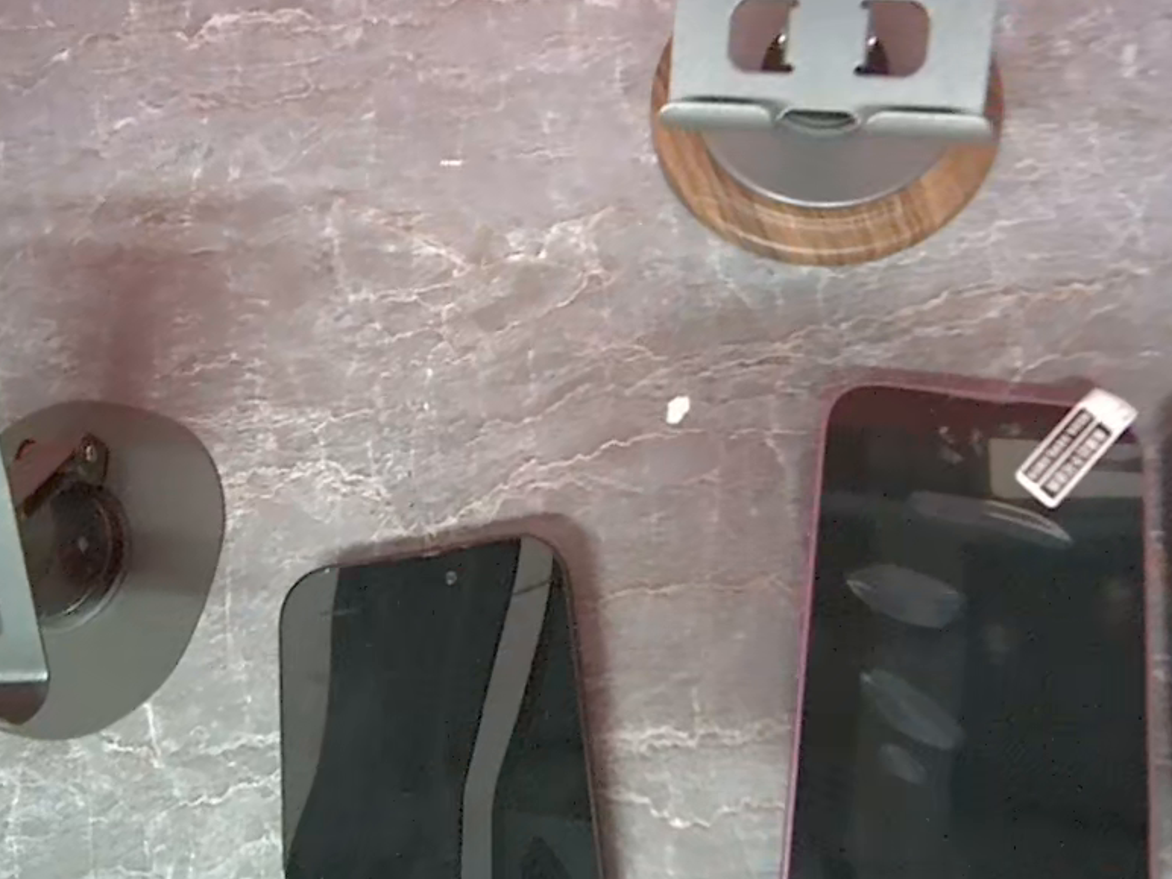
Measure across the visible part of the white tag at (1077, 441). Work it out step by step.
True size ≈ 3.0 cm
Endpoints: (1031, 494), (1118, 397)
Size in the image = √((1118 - 1031)² + (494 - 397)²) = 130 px
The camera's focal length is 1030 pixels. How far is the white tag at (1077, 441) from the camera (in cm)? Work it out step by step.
Depth = focal length × true size / size in the image = 1030 × 3.0 / 130 = 23.8 cm
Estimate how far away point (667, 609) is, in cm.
24.4
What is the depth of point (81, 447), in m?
0.27
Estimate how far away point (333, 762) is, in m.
0.23
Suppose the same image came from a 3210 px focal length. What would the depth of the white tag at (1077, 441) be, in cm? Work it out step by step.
Depth = focal length × true size / size in the image = 3210 × 3.0 / 130 = 74.1 cm
